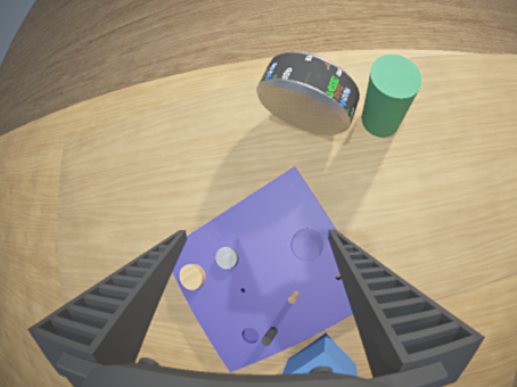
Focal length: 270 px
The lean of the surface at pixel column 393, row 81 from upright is 90°.
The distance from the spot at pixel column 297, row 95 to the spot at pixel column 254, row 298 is 17.1 centimetres.
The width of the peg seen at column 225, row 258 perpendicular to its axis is 1.9 centimetres.
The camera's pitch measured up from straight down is 18°.
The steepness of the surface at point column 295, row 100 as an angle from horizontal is 90°.
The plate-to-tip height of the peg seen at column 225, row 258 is 0.8 centimetres.
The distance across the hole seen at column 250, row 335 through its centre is 1.6 centimetres.
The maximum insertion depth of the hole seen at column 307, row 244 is 0.5 centimetres.
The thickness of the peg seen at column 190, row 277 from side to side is 2.3 centimetres.
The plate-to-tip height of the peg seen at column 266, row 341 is 2.7 centimetres.
